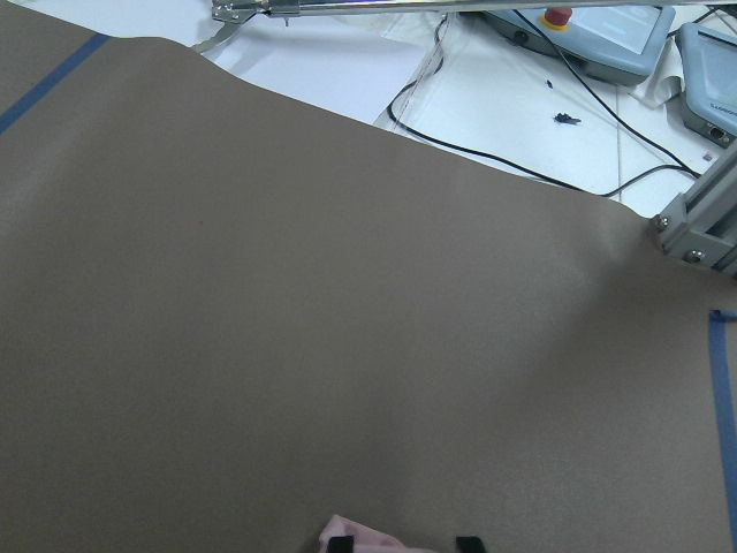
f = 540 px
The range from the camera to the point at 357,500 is twenty-one centimetres.
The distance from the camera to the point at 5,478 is nineteen centimetres.
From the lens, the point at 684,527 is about twenty-three centimetres away.
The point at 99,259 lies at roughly twenty-five centimetres from the camera.
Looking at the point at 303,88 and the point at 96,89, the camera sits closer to the point at 96,89.
